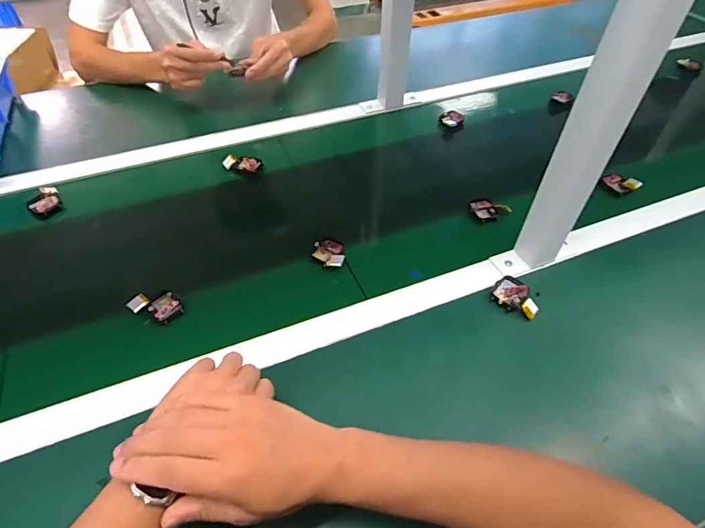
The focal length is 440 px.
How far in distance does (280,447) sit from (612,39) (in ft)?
1.43

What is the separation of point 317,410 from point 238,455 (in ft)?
0.61

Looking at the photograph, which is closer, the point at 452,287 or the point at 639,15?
the point at 639,15

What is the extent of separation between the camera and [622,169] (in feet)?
4.81

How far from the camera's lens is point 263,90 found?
0.97 m

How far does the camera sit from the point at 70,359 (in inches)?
20.28

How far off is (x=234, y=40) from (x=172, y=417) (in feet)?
3.02

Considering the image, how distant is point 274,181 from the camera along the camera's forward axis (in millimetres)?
1151

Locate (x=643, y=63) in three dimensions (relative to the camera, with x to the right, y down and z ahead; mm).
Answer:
(252, -174, 382)

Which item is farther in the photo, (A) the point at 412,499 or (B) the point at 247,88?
(B) the point at 247,88

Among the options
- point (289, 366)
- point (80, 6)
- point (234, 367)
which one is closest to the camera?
point (234, 367)

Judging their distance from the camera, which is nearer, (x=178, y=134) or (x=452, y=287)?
(x=452, y=287)

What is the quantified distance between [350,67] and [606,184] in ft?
2.08

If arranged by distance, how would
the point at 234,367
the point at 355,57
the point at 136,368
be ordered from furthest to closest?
the point at 355,57 → the point at 136,368 → the point at 234,367

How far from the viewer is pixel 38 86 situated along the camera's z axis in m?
2.04

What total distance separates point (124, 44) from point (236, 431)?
2.63 metres

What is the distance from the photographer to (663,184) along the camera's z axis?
128.4cm

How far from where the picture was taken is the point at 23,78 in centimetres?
194.8

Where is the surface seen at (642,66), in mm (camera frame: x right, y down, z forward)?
(253, -173, 385)

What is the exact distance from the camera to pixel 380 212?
1.05 metres

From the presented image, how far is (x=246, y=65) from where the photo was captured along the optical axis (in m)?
0.79

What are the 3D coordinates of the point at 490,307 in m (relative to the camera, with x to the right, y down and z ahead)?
(0.169, 0.054, 0.540)

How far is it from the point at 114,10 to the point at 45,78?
5.197ft
